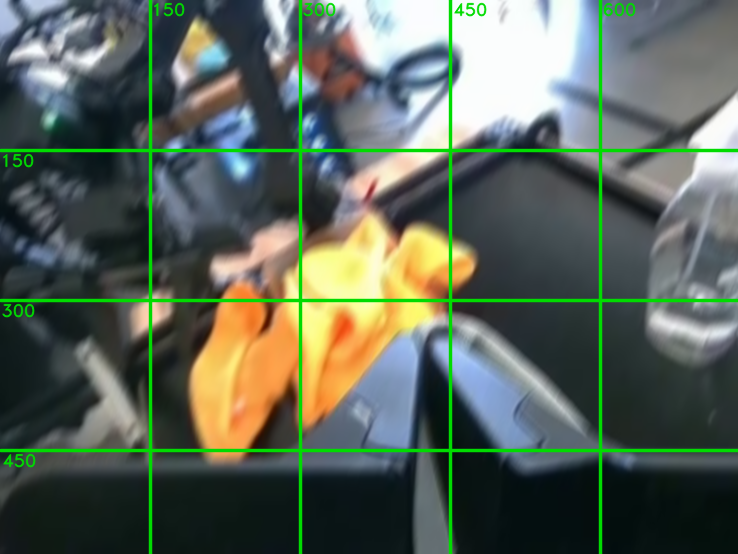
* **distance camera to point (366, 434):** 6.4 cm
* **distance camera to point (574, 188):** 74.0 cm
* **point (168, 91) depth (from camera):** 45.9 cm
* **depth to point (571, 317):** 58.7 cm
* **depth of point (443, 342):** 9.9 cm
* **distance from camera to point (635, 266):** 60.5 cm
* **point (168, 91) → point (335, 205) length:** 33.3 cm
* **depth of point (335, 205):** 75.9 cm
